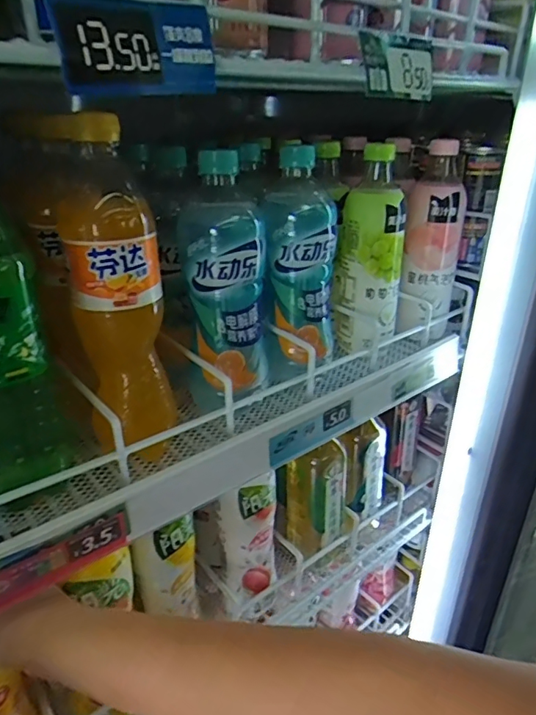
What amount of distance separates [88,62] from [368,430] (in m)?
0.487

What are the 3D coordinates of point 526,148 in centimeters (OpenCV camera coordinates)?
(22.0, -17.8, 42.3)

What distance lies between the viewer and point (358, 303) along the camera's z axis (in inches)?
20.76

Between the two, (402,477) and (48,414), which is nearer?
(48,414)

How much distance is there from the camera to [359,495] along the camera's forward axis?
61.7cm

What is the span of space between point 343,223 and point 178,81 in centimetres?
28.4

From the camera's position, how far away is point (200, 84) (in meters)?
0.262

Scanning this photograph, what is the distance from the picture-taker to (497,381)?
572 mm

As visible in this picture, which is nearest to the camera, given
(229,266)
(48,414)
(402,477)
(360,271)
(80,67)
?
(80,67)

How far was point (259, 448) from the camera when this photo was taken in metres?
0.402

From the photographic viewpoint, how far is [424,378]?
535mm

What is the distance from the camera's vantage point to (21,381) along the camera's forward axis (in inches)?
12.25

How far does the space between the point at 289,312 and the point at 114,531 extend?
0.779 ft

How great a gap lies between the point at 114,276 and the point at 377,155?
291 mm

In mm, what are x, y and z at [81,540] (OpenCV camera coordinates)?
(-117, 115, 321)

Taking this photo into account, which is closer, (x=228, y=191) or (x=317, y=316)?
(x=228, y=191)

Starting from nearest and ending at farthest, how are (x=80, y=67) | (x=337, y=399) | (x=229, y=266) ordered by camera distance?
(x=80, y=67) < (x=229, y=266) < (x=337, y=399)

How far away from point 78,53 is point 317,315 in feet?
0.970

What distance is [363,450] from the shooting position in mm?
595

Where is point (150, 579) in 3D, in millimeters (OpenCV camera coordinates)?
(-107, 202, 463)

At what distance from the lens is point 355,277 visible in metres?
0.513

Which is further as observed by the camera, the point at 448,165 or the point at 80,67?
the point at 448,165

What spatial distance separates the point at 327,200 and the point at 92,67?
9.71 inches
